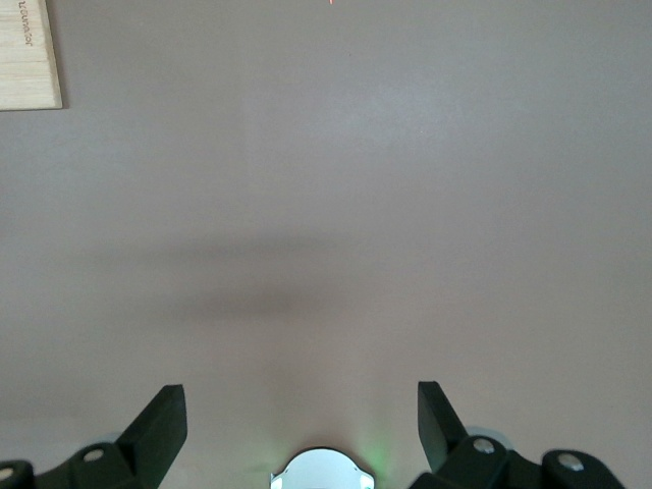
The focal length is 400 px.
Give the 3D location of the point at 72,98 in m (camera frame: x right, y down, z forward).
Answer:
(-0.391, -0.226, 0.597)

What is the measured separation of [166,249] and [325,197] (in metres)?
0.27

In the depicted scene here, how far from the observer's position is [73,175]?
61.9 centimetres

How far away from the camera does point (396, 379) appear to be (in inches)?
26.89

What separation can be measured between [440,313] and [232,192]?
393mm

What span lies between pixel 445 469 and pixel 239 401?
2.185 ft

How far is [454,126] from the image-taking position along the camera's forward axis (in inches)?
23.53

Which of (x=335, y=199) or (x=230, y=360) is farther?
(x=230, y=360)

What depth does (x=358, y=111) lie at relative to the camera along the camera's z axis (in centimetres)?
59.5

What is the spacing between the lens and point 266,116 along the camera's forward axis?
59.9cm

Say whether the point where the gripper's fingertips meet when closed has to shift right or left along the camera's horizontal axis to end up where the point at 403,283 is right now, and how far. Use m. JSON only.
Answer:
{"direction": "right", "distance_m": 0.135}

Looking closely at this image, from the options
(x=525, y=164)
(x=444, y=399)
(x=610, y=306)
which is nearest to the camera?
(x=444, y=399)

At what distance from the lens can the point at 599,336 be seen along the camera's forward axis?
2.172ft

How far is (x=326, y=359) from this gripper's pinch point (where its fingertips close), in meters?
0.53

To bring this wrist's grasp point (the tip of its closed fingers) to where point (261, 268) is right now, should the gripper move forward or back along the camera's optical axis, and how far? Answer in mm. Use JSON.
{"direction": "forward", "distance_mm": 482}

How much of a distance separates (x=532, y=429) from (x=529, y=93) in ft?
1.88

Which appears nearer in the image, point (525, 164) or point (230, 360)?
point (525, 164)

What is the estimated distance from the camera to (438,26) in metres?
0.57

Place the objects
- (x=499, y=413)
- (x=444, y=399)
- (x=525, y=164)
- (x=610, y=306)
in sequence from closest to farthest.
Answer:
1. (x=444, y=399)
2. (x=525, y=164)
3. (x=610, y=306)
4. (x=499, y=413)

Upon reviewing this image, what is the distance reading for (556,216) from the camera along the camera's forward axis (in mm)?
623

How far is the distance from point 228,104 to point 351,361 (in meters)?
0.46

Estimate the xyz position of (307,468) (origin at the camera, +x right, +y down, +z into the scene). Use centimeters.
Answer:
(-3.7, 38.7, 68.3)

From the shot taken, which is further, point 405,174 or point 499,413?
point 499,413

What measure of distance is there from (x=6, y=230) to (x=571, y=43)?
92.4 centimetres

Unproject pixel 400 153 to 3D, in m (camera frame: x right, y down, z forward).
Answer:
(0.111, -0.143, 0.607)

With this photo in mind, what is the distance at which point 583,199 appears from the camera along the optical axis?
0.62m

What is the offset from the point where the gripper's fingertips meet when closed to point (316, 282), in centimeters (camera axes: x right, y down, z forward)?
(-0.9, 0.0, 48.6)
